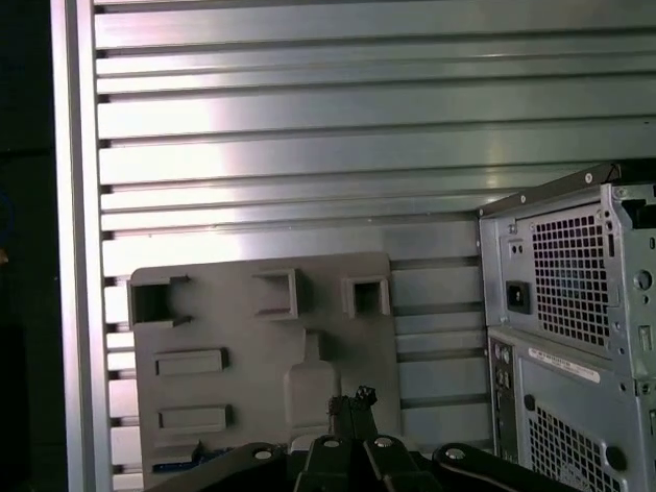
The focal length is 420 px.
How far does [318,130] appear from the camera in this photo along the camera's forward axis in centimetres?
36.0

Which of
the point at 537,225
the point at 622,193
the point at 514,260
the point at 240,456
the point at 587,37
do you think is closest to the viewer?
the point at 240,456

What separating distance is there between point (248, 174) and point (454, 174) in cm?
17.8

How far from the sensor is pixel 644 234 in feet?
0.623

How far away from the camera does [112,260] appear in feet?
1.152

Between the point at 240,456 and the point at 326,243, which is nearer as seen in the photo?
the point at 240,456

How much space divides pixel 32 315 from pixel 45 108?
0.602 m

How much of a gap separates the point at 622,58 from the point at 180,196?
409 mm

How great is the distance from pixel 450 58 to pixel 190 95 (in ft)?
0.756

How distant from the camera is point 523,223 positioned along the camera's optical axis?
306 millimetres

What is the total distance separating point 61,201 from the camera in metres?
0.352

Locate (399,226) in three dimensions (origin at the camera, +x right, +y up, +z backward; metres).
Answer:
(0.062, 0.017, -0.358)

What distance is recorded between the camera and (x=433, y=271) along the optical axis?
14.06 inches

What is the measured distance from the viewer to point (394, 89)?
1.191 feet

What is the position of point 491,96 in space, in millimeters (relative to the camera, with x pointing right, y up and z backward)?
(144, 132, -365)

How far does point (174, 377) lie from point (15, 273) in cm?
113.2

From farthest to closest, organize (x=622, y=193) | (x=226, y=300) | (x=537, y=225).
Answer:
(x=226, y=300) → (x=537, y=225) → (x=622, y=193)

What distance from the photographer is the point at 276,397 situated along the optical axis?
0.342 m

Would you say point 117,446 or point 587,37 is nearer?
point 117,446

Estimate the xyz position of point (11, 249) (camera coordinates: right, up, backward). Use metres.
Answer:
(-0.912, -0.010, -1.170)

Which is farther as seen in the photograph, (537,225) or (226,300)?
(226,300)

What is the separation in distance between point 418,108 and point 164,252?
0.831ft

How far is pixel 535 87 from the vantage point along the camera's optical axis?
0.367 meters
